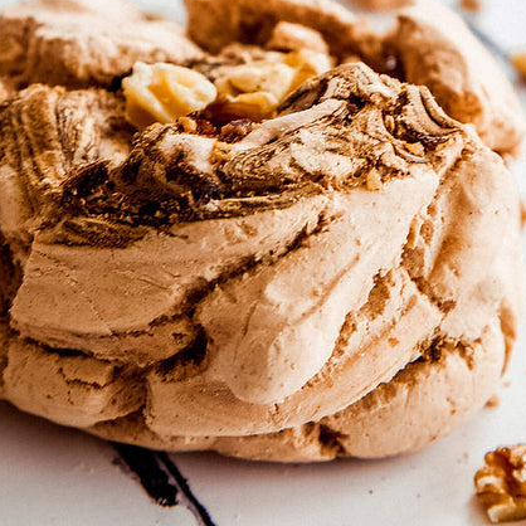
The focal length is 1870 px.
Operator: Give me the depth of the walnut kernel at [267, 82].
A: 1331 millimeters B: 2574 millimeters C: 688 millimeters D: 356 millimeters
Robot: D
Operator: How much distance separates the camera from the spot at [40, 283]?
A: 170 millimeters B: 87 millimeters C: 331 millimeters D: 45 millimeters
Robot: C
Operator: How far into the scene is the spot at [186, 281], counting from the camera?
A: 323 millimeters B: 120 millimeters C: 197 millimeters
Robot: A
